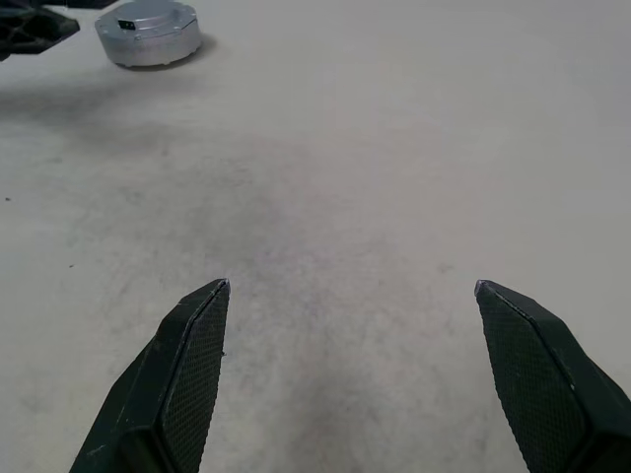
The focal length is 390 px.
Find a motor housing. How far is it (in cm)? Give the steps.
Position in the image: (149, 33)
Opposite edges: (99, 38), (198, 27)
Apparent size = √((198 − 99)² + (38 − 27)²) = 100 px
True size ≈ 8.6 cm
Depth = focal length × true size / apparent size = 390 × 8.6 / 100 = 33.5 cm
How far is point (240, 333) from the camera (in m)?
0.167
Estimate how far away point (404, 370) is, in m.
0.153
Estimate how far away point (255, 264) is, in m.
0.193
